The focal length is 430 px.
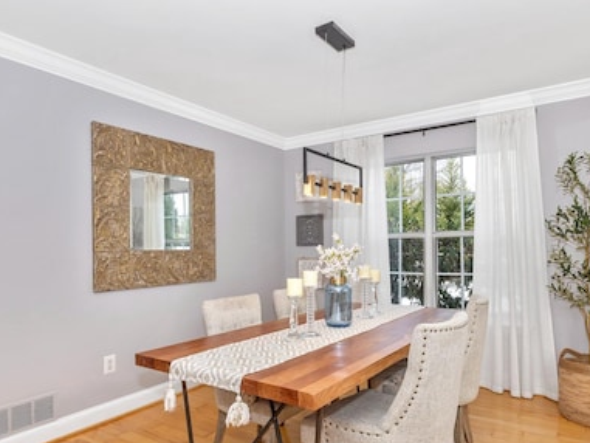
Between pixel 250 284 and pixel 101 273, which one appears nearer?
pixel 101 273

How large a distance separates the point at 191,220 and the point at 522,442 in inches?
113

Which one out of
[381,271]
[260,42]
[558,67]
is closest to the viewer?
[260,42]

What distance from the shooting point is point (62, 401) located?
2681 millimetres

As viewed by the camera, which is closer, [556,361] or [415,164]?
[556,361]

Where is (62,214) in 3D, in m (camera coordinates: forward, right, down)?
(2.78, -1.51, -0.04)

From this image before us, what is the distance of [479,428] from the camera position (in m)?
2.83

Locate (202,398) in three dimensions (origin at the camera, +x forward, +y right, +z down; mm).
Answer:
(3425, -764, 1457)

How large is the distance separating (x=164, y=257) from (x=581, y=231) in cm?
306

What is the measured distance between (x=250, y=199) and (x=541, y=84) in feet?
8.64

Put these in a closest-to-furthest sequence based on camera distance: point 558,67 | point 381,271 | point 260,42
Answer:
1. point 260,42
2. point 558,67
3. point 381,271

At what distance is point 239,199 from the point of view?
427cm

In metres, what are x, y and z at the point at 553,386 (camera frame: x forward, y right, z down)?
(3.32, 1.99, 1.28)

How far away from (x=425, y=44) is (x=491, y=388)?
2.72 m

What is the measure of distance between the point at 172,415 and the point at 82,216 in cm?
155

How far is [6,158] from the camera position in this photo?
252cm

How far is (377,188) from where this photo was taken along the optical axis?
426cm

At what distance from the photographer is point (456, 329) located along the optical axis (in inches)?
62.8

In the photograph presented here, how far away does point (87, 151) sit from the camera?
294 cm

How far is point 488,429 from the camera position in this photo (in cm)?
280

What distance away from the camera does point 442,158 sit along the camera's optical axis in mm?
4123

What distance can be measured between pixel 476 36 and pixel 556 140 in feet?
4.63

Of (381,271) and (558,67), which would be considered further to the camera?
(381,271)
